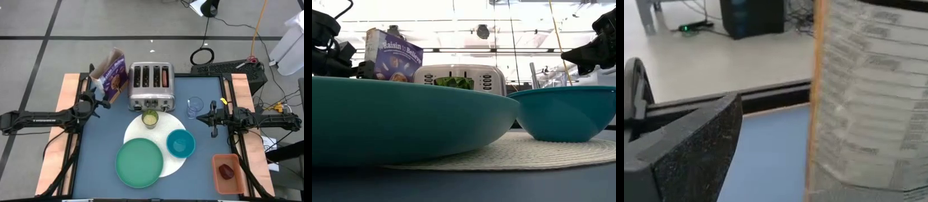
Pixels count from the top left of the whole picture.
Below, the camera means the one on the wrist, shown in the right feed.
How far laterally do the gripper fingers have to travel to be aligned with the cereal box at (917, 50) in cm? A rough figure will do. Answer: 1 right
